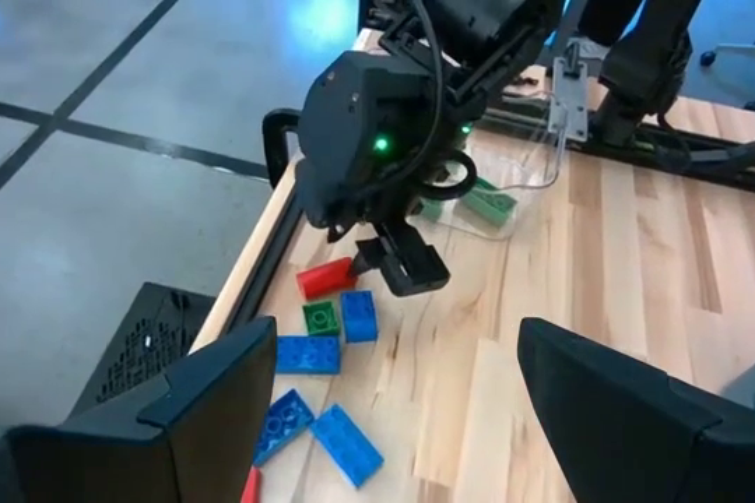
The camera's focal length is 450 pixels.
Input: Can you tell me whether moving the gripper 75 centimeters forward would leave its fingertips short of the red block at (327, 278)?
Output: nope
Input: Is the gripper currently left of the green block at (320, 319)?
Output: nope
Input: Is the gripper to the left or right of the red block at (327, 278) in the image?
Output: right
